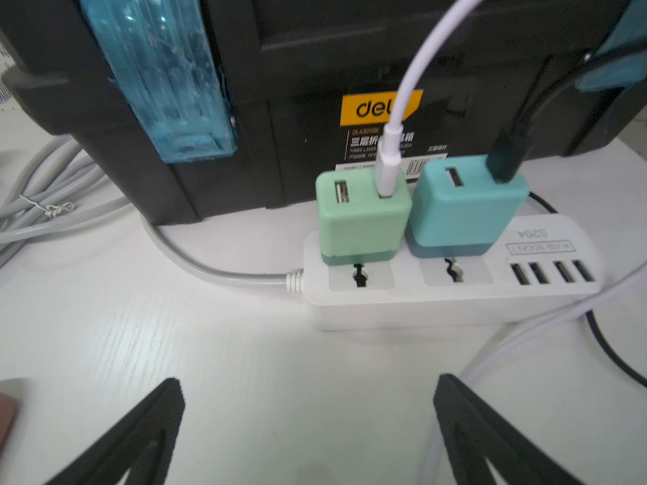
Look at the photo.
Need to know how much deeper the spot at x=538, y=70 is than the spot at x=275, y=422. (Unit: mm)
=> 31
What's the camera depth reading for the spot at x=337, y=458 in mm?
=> 133
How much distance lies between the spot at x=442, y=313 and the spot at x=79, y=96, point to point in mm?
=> 211
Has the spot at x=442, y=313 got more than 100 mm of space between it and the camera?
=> Yes
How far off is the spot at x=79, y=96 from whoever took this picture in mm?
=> 121
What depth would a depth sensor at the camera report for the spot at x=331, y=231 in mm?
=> 123
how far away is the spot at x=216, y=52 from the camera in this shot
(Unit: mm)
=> 124
